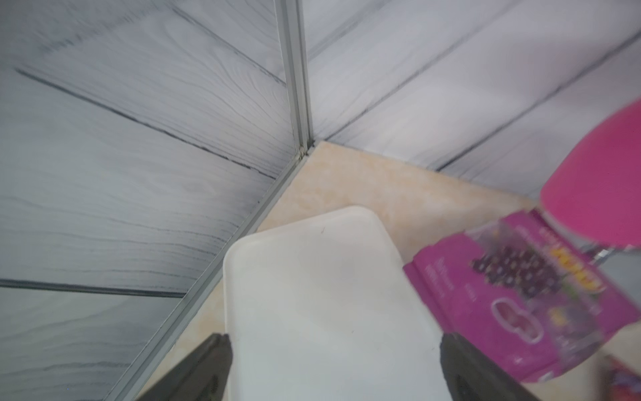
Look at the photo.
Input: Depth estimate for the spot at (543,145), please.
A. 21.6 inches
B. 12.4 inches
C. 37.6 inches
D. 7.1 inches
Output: B.
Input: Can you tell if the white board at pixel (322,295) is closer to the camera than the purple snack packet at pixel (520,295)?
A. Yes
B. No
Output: B.
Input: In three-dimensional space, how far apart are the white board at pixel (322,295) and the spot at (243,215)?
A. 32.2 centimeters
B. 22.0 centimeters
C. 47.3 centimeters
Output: B.
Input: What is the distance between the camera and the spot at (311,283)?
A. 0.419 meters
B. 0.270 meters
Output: B.
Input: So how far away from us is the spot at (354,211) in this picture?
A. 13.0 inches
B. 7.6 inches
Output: A.
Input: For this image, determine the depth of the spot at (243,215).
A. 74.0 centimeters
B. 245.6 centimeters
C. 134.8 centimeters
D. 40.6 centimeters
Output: D.
